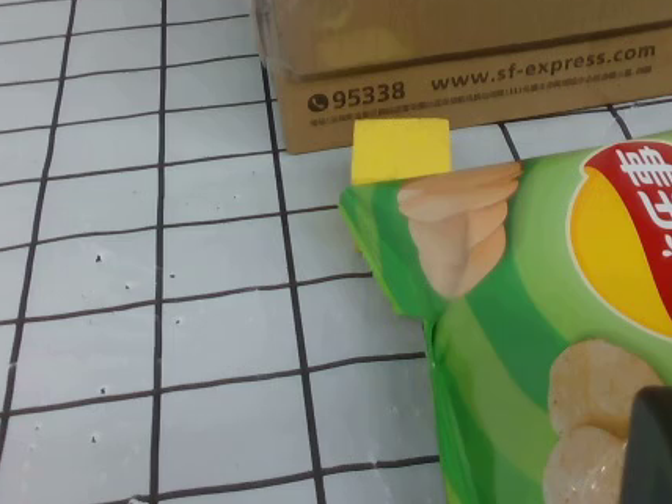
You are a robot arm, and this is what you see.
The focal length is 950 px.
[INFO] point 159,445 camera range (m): 0.300
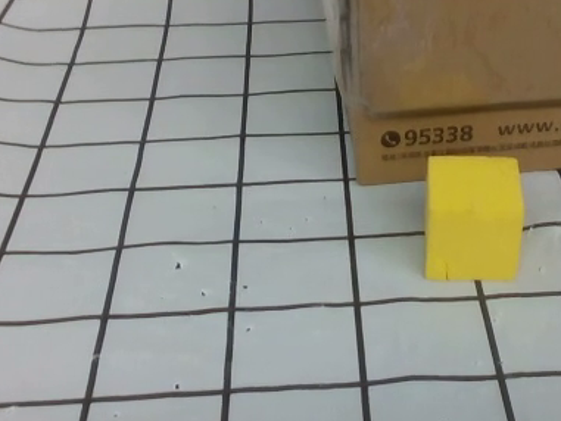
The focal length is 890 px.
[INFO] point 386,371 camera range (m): 0.318
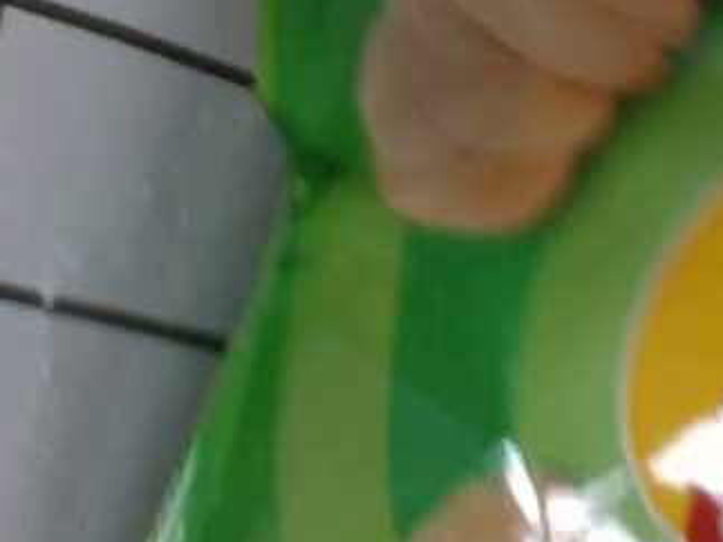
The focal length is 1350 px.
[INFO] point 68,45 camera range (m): 0.205
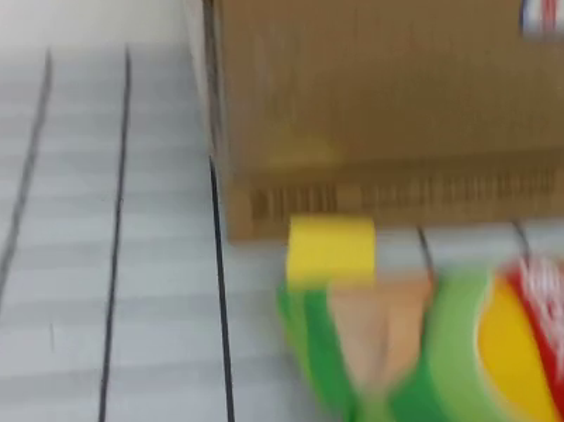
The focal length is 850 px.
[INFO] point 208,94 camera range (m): 0.364
